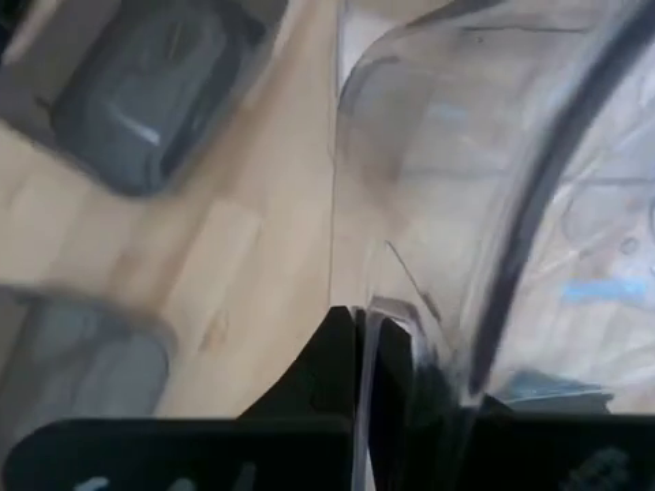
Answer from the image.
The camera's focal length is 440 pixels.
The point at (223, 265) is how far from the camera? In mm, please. 379 millimetres.
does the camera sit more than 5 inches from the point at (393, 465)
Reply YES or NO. NO.
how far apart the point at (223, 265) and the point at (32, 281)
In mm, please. 153 millimetres.
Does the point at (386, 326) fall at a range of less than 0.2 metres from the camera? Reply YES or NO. YES.
